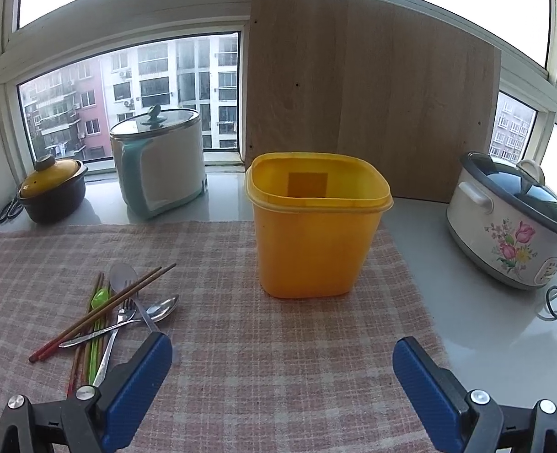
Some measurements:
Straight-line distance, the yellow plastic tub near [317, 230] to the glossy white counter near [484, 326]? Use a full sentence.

The glossy white counter near [484, 326] lies at a distance from the yellow plastic tub near [317, 230] of about 0.287 m.

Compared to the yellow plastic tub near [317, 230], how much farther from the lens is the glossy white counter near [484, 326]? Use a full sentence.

The difference in camera distance, the glossy white counter near [484, 326] minus the yellow plastic tub near [317, 230], is 0.039 m.

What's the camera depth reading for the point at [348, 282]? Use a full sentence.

The point at [348, 282] sits 0.323 m from the camera.

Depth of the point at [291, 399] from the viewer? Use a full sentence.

From the lens, the point at [291, 399] is about 0.227 m away.

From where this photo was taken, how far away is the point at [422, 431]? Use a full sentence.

The camera's distance to the point at [422, 431] comes out to 0.190 m.

